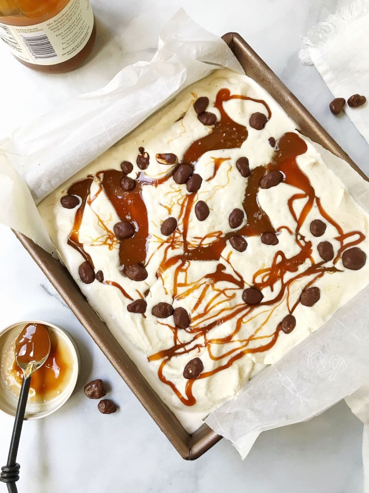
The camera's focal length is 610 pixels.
the barcode on label depth from viewpoint: 43 cm
the barcode on label length estimate: 3 cm
